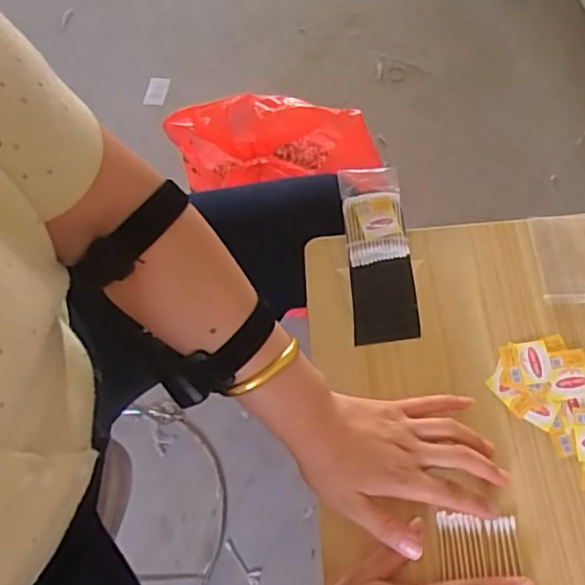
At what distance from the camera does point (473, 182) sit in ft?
4.025

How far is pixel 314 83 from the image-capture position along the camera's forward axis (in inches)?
54.80

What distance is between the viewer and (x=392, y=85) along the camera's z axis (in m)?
1.368

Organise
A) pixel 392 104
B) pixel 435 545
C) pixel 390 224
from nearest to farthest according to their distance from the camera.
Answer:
1. pixel 435 545
2. pixel 390 224
3. pixel 392 104

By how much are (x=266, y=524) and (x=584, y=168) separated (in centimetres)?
98.1

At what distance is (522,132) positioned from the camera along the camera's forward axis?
126.9cm

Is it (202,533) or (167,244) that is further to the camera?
(202,533)

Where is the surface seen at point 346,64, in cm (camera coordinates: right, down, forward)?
(14.2, -60.0, 140.6)

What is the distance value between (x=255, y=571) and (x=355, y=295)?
587 millimetres

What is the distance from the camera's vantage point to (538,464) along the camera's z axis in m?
0.477

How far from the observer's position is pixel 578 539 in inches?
17.87

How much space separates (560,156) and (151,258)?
3.794ft

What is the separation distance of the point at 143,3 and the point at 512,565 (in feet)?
4.883

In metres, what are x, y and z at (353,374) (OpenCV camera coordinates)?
(0.058, 0.071, 0.524)

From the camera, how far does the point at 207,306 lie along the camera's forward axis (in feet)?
1.286

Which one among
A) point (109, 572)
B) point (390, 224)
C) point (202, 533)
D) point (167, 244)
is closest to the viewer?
point (167, 244)

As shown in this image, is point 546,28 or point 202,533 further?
point 546,28

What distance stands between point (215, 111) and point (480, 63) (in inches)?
30.01

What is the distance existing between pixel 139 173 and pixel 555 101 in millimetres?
1275

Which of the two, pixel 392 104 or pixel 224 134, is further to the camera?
pixel 392 104

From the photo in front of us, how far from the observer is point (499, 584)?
0.434 m

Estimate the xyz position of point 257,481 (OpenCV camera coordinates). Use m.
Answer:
(-0.050, 0.307, 1.015)

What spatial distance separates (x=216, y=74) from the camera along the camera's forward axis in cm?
143.8
